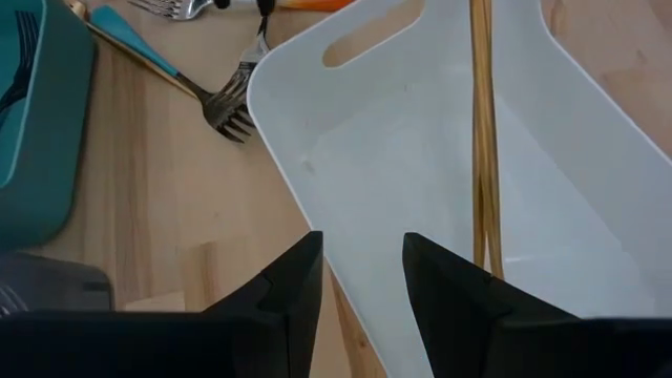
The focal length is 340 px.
Query: With the gripper held still, toward which side of the image should the teal handle at [106, 20] be moved to come in line with it?
Result: right
Query: Looking at the picture, are the fingertips to the right or to the left of the teal bin at [43, 121]?
Result: right
Query: Direction in the image for moving the teal bin at [43, 121] to the teal handle at [106, 20]? Answer up or down.
Result: up
